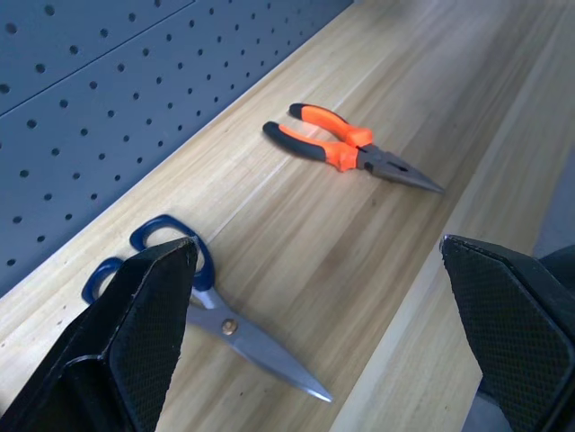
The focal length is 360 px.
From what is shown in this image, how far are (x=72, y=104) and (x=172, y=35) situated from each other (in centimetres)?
9.8

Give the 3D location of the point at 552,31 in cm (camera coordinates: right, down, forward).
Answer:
(29.6, -20.9, 39.1)

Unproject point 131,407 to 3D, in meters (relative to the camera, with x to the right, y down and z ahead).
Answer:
(-0.028, 0.034, 0.063)

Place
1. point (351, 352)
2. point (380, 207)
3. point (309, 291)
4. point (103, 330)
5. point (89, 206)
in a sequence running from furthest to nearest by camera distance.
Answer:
1. point (89, 206)
2. point (380, 207)
3. point (309, 291)
4. point (351, 352)
5. point (103, 330)

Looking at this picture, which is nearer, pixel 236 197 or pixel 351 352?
pixel 351 352

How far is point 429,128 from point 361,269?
0.508ft

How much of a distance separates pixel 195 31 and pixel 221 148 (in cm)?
10.1

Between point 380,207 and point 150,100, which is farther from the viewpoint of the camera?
point 150,100

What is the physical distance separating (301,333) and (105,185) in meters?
0.210

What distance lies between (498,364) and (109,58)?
0.949ft

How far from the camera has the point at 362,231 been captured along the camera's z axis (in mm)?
250

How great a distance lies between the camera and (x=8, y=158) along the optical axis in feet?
0.764

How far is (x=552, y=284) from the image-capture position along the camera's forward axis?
67mm

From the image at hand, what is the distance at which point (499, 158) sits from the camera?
0.279 meters

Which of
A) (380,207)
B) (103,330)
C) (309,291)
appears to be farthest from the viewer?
(380,207)

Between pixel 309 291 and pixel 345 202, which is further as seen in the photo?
pixel 345 202

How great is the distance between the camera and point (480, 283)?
0.082m

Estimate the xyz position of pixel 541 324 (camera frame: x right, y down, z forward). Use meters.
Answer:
(0.045, 0.019, 0.063)

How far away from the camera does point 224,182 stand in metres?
0.297

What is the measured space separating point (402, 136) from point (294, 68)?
160 millimetres

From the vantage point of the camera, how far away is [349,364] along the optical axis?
19.9 centimetres

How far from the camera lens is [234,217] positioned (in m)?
0.273

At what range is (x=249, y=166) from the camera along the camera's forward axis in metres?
0.305
